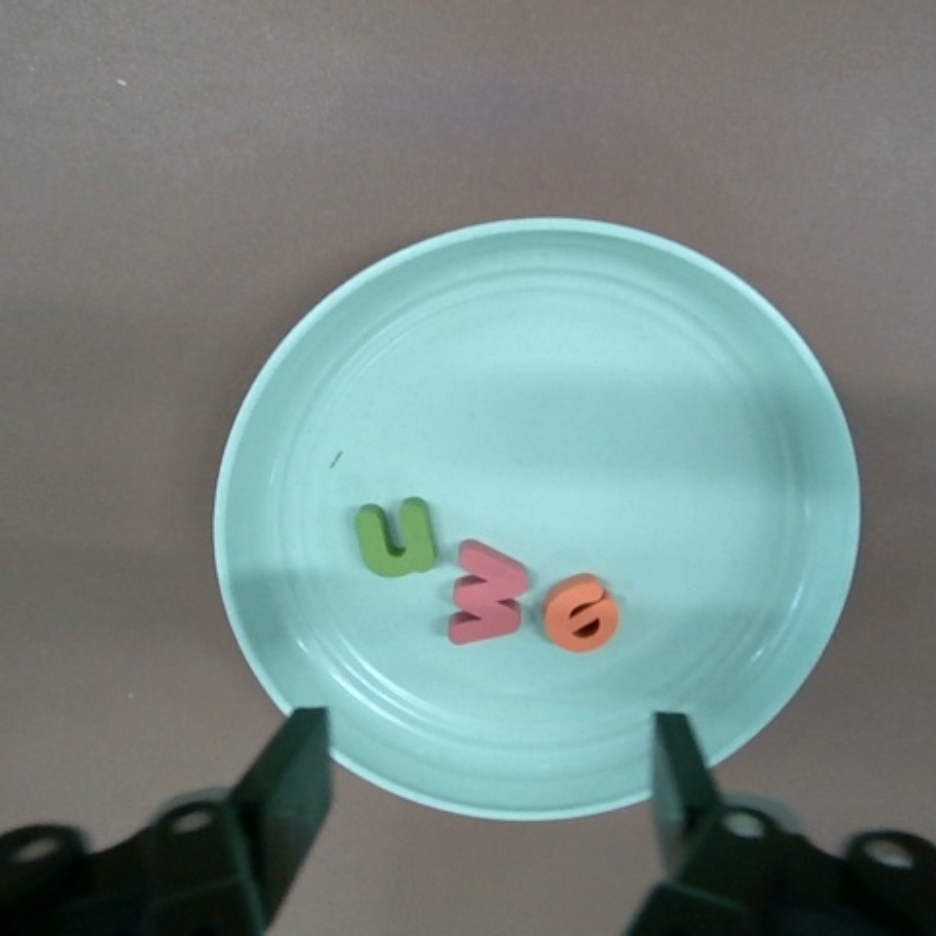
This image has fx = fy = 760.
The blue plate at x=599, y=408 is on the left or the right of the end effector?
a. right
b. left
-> a
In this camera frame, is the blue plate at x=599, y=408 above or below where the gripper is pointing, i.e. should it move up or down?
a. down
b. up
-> b
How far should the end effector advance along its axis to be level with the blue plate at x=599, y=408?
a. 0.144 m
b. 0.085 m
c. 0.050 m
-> b
